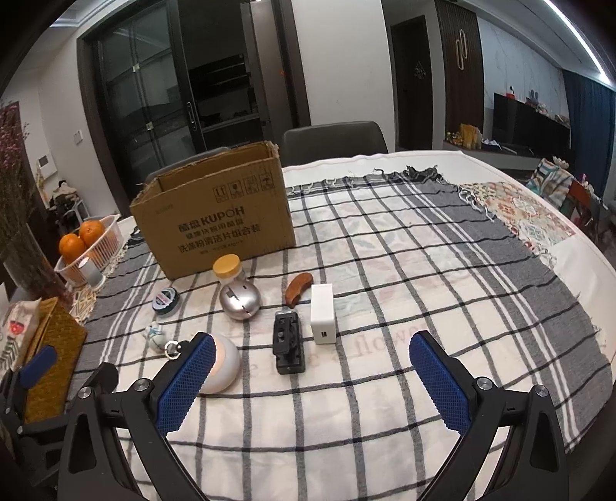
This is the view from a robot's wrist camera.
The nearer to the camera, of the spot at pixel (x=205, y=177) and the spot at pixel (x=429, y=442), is the spot at pixel (x=429, y=442).
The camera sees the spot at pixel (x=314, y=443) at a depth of 168 mm.
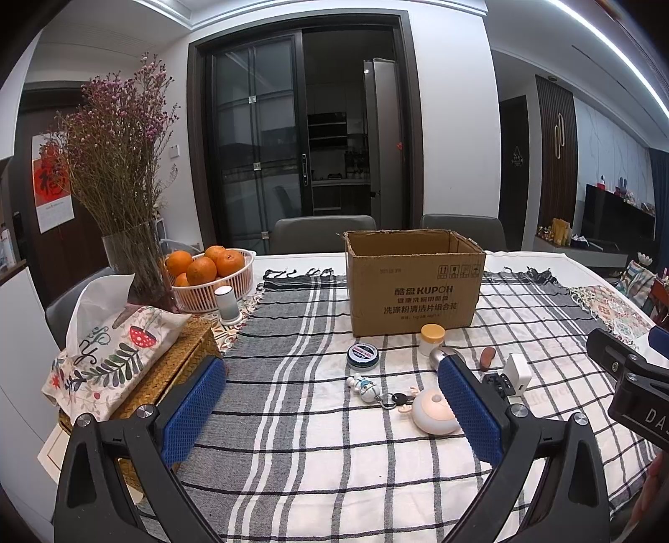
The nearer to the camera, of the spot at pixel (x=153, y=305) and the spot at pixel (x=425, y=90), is the spot at pixel (x=153, y=305).
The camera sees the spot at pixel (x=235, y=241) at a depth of 1863 mm.
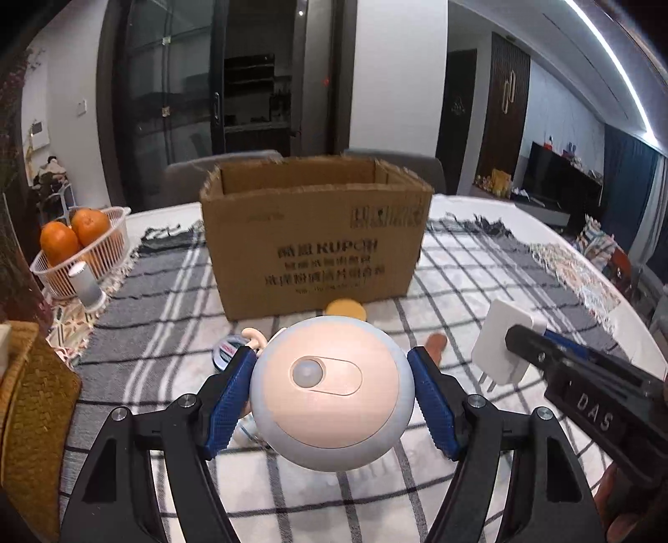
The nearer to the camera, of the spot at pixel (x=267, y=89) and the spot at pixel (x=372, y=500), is the spot at pixel (x=372, y=500).
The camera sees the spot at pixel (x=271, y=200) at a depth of 207 mm.
